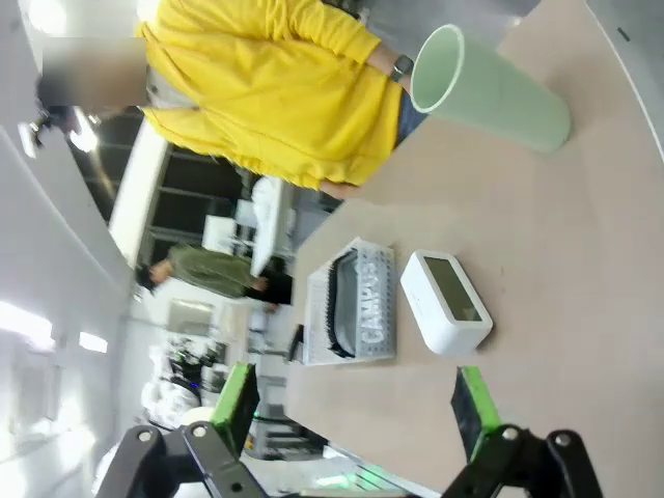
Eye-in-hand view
Am I right that the box at (372, 303) is closer to the camera than the surface at (574, 258), or not?
Answer: No.
Can you measure the box at (372, 303) to the surface at (403, 251)?
Answer: 0.104 meters.
What's the depth to the surface at (75, 393)?
Answer: 3.171 meters.
What's the distance from my viewpoint to the surface at (270, 217)?
Answer: 2.154 meters.
Let me know the depth of the surface at (34, 222).
Answer: 2.257 meters.
What is the depth value of the surface at (403, 251)?
Answer: 0.636 meters.
